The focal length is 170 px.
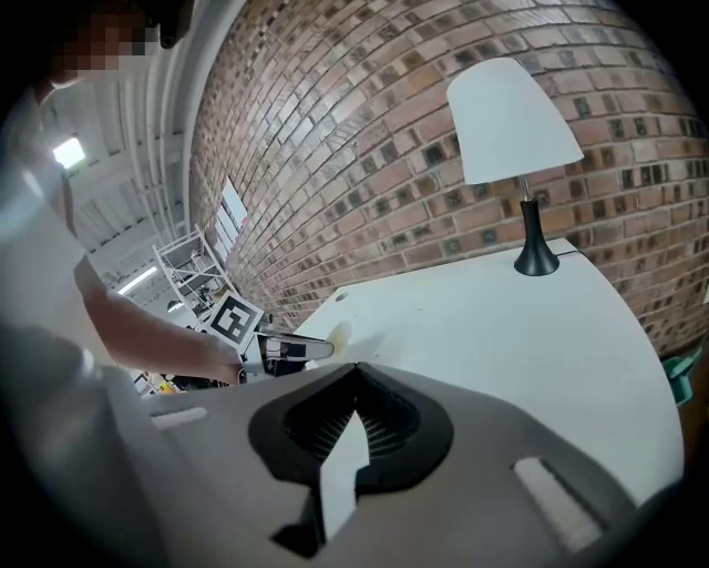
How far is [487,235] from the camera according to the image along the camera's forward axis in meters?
0.361

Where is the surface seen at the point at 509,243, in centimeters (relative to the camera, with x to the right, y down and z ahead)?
(39.2, -9.9, 33.8)

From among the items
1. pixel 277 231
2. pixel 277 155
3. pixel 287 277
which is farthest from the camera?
pixel 287 277

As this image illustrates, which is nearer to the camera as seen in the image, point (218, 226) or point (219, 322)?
point (219, 322)

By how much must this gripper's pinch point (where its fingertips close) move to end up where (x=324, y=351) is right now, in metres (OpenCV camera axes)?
(-0.047, 0.060, 0.153)

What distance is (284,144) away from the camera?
50.5 centimetres

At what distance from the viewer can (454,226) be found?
1.305ft

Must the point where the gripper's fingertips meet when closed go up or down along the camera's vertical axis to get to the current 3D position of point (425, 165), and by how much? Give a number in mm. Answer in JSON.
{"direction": "up", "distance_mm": 344}

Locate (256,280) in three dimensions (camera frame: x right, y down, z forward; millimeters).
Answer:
(-879, -17, 1337)

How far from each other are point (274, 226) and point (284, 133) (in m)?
0.451

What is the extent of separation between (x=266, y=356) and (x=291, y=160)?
2.170ft

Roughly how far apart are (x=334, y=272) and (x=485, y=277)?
0.580 meters

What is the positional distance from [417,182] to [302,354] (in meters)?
0.467

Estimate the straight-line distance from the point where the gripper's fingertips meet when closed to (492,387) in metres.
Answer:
0.184

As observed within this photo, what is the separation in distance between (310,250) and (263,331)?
0.572 metres

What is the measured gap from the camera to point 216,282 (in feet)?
6.090

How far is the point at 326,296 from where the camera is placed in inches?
34.74

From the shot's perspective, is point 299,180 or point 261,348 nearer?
point 261,348

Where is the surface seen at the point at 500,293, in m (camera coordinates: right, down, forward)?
(0.268, 0.021, 0.256)

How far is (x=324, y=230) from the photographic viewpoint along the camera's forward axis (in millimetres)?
641

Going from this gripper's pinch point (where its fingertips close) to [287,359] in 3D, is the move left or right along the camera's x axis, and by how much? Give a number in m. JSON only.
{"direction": "left", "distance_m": 0.097}

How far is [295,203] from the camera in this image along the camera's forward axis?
2.101 ft

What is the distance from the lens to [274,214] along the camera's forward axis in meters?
0.746

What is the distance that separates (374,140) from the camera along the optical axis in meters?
0.373

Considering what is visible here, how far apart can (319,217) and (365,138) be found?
0.329 metres

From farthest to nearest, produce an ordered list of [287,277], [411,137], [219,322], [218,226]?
[218,226] → [287,277] → [411,137] → [219,322]

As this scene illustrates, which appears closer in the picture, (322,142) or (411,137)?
(411,137)
